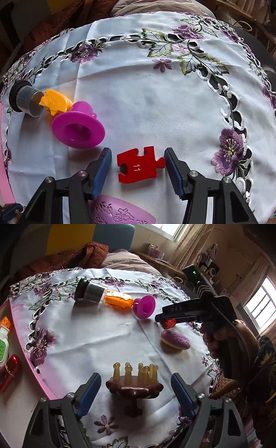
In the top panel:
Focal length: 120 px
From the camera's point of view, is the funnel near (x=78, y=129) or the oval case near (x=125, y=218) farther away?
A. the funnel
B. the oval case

A

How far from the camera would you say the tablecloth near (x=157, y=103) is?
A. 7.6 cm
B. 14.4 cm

B

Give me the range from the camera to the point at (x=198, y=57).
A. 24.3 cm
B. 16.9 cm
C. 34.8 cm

B

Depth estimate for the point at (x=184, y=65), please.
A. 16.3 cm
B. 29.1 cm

A

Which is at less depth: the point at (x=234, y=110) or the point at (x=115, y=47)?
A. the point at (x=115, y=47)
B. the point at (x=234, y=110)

B

